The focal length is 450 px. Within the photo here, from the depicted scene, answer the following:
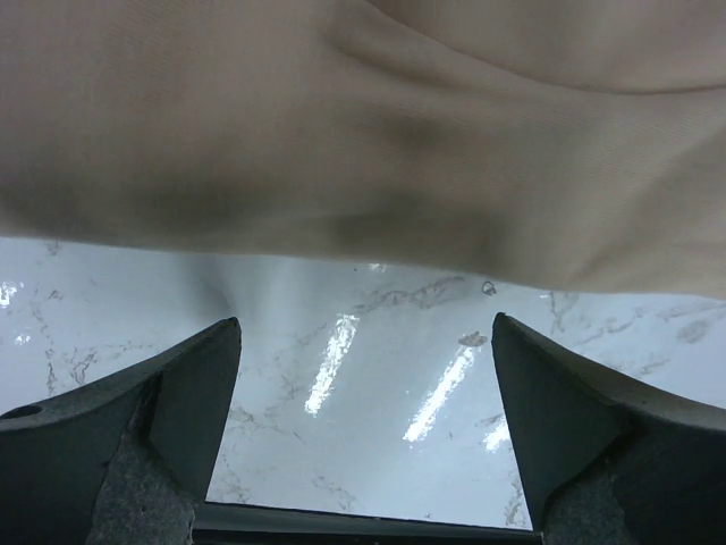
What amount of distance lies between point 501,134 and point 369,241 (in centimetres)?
4.9

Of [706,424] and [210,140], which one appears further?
[210,140]

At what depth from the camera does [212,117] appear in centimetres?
10.8

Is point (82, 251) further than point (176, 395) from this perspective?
Yes

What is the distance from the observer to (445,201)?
128mm

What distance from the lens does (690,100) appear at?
12.1 centimetres

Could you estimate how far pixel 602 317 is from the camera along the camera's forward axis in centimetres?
17.1

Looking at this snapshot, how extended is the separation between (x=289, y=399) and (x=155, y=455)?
9.3 centimetres

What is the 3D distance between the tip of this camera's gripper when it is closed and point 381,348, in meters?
0.024

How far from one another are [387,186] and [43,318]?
0.124m

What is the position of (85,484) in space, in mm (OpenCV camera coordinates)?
(-45, 33, 69)

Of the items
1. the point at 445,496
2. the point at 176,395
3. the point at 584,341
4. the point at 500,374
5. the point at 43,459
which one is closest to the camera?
the point at 43,459

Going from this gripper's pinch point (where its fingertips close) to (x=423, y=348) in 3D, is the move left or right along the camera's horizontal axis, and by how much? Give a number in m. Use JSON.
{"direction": "right", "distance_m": 0.023}

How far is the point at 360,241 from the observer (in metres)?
0.138

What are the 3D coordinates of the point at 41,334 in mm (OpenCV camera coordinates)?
(-114, 21, 152)

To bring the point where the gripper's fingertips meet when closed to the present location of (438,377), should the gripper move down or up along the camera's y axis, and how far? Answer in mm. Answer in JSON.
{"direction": "down", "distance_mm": 24}

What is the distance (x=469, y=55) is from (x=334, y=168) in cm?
4.5

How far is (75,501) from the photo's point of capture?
2.65 inches

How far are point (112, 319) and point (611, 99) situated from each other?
0.169 m

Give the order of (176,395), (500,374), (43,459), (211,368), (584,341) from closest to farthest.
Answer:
(43,459) < (176,395) < (211,368) < (500,374) < (584,341)

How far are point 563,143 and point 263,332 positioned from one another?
0.376ft

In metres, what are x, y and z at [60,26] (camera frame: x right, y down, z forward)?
(-0.067, -0.054, 0.096)

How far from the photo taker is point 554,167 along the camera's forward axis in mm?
125

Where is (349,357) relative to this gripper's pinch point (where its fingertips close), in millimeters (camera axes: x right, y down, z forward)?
(-6, 13, 22)

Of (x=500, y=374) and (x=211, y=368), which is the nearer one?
(x=211, y=368)

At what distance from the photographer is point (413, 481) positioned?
0.230 m

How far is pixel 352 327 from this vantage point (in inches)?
6.41
